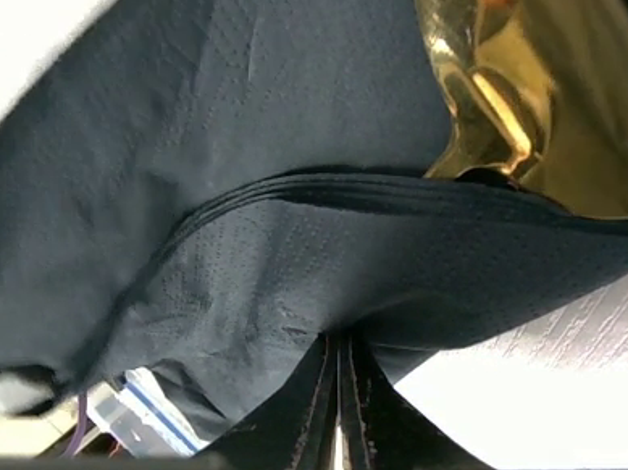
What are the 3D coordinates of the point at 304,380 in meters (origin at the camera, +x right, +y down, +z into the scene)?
(-0.002, 0.025, 0.109)

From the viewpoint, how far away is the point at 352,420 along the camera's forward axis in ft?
0.322

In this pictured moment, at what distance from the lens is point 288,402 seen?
0.322 ft

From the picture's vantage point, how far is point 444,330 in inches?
5.25

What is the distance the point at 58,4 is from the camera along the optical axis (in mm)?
193

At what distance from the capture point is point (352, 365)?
11.8 cm

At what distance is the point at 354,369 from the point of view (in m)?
0.115

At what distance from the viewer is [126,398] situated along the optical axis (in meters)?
0.515

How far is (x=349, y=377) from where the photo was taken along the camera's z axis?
114 millimetres

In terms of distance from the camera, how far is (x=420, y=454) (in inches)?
3.03
